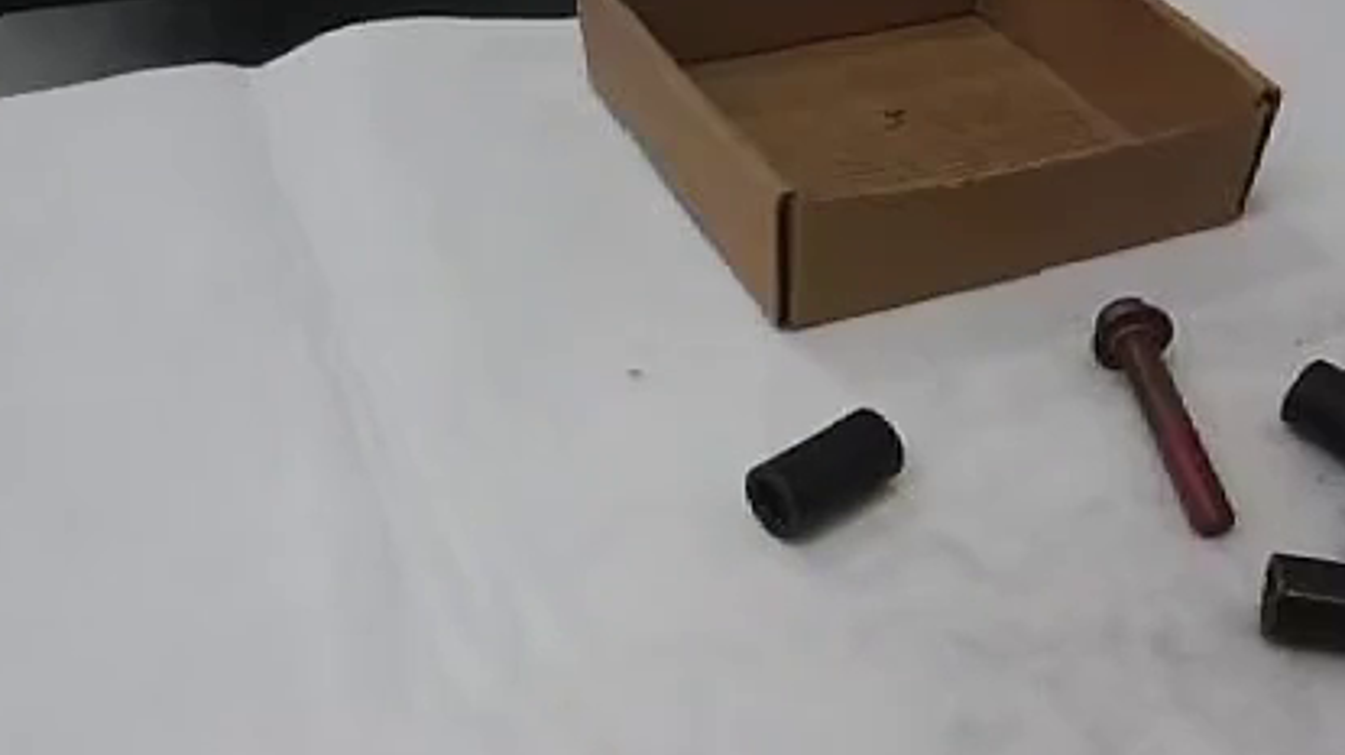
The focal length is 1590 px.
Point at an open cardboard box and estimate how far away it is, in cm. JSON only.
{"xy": [915, 89], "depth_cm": 52.0}
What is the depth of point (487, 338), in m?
0.407
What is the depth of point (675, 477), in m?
0.368
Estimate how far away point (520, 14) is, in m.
0.556
